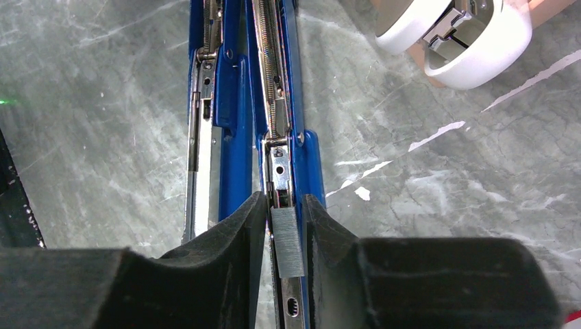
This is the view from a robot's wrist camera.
### To pick up the staples, how wide is it across, in mm? No need to be exact. Tell me briefly.
Edge to edge, the staples spans 12 millimetres.

### I want to know how far the staples is from the camera. Measure in mm. No need to be exact. Tell me briefly.
From the lens, the staples is about 141 millimetres away.

### How long is the staples, in mm? No need to be exact. Tell me briefly.
The true length of the staples, not its pixel size, is 32 millimetres.

